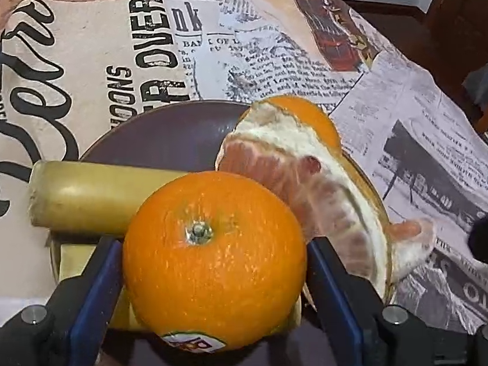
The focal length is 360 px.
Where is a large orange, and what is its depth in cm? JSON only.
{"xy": [214, 254], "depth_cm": 9.7}
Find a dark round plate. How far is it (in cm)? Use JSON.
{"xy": [178, 136], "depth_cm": 23.2}
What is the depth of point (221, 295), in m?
0.093
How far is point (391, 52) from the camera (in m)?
0.449
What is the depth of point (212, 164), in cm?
22.7
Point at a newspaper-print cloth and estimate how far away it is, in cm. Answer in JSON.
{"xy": [100, 28], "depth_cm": 34.4}
